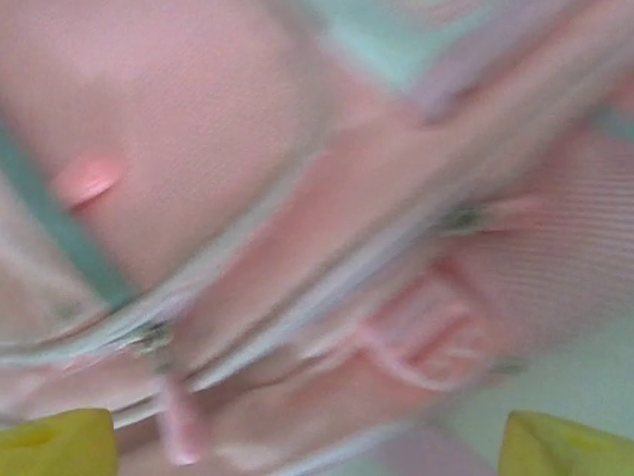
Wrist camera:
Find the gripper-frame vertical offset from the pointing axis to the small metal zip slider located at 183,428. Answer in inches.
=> Down 2.5 inches.
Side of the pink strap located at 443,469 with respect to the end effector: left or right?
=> Right.
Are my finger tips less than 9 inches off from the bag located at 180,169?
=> Yes.
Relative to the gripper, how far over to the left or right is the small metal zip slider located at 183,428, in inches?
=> Left 1.5 inches.
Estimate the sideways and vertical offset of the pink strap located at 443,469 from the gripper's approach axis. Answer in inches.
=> Right 2.1 inches / down 4.5 inches.
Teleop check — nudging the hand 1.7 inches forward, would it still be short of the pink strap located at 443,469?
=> Yes.
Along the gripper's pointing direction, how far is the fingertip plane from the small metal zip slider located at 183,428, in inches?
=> Approximately 2.6 inches.
